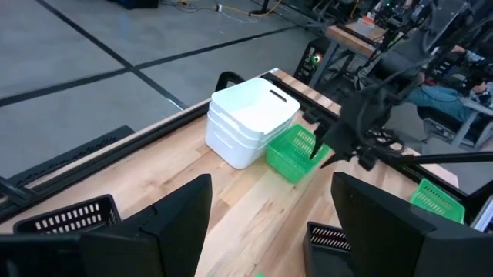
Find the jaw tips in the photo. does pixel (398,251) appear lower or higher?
lower
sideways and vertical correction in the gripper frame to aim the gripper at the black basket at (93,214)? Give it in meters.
left by 0.248 m, then down by 0.179 m
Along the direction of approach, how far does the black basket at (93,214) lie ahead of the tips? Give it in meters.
0.220 m
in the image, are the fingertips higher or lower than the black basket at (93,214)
higher
